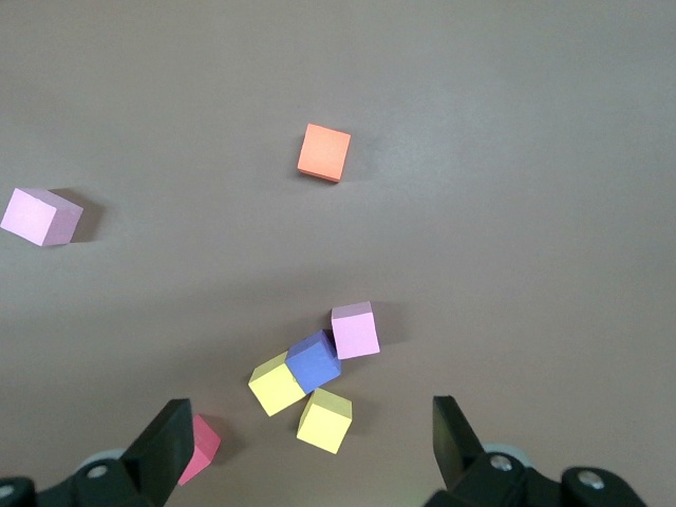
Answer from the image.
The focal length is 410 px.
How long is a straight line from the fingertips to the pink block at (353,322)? 417 mm
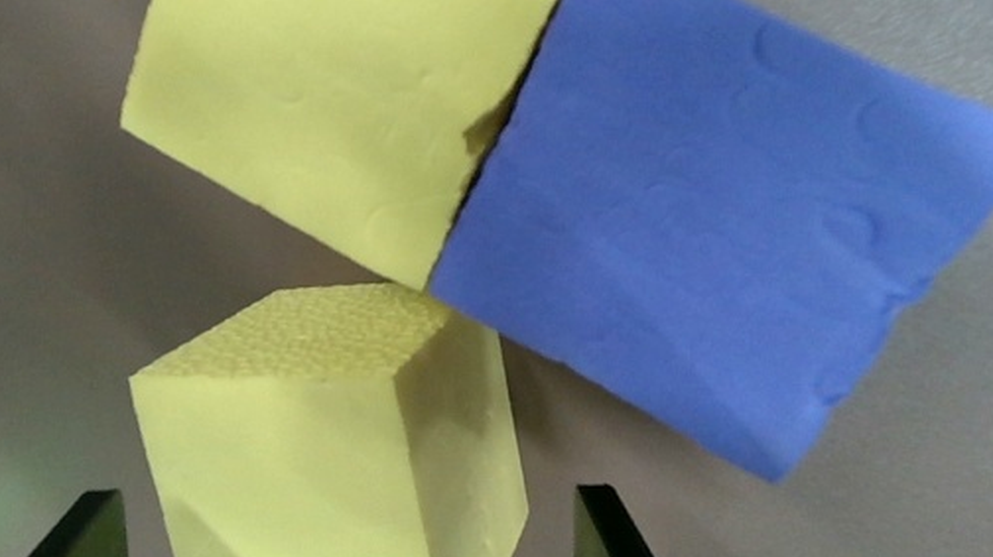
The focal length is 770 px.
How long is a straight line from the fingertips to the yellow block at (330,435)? 40 mm
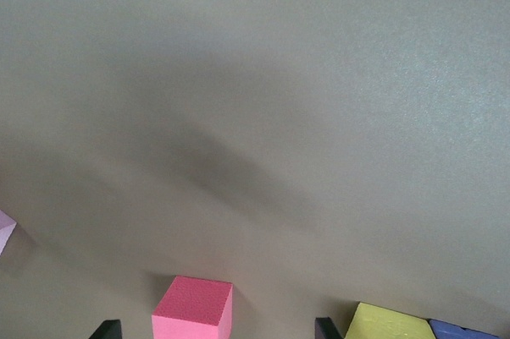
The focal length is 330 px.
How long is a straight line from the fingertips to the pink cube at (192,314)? 117 mm
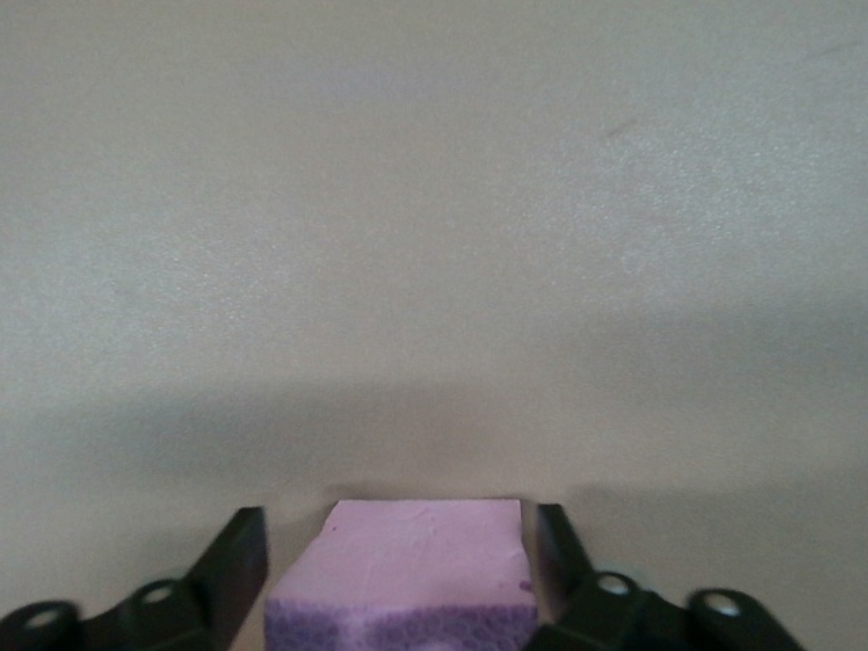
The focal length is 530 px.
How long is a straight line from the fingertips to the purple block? 35 mm
